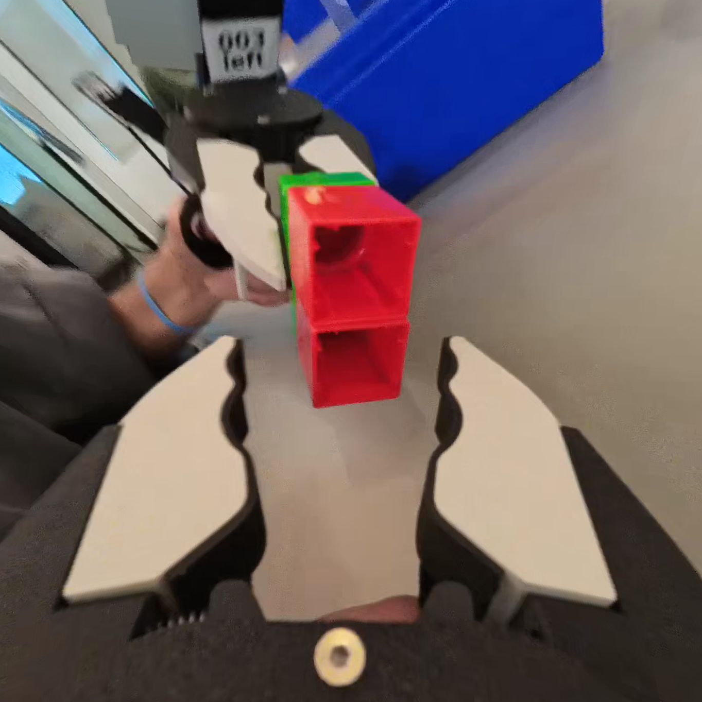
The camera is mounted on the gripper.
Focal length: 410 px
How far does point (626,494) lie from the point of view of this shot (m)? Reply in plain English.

In camera coordinates, point (626,494) has a depth of 0.074 m.

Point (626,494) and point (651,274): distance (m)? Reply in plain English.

In the real scene, point (626,494) and point (651,274) are separated by 0.163 m, point to point.

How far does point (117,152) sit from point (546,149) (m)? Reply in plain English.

Point (117,152) lies at a distance from point (546,149) of about 5.273 m.

